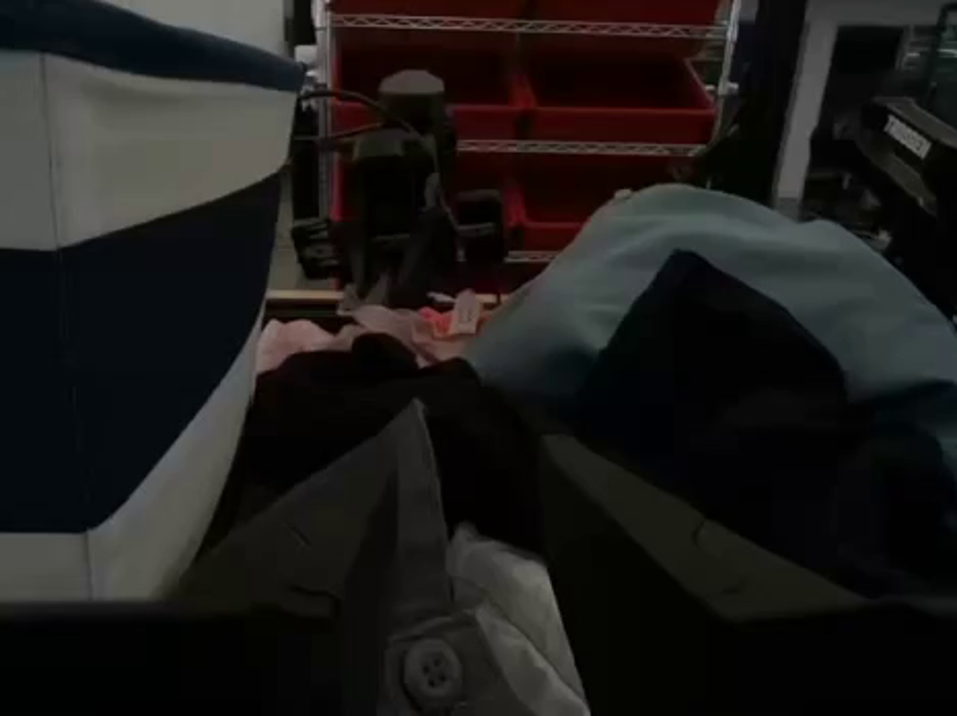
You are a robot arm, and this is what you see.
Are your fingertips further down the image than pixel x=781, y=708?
no
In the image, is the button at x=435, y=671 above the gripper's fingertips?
no
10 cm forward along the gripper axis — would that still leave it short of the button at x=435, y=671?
no
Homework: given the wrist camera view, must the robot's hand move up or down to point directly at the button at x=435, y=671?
down
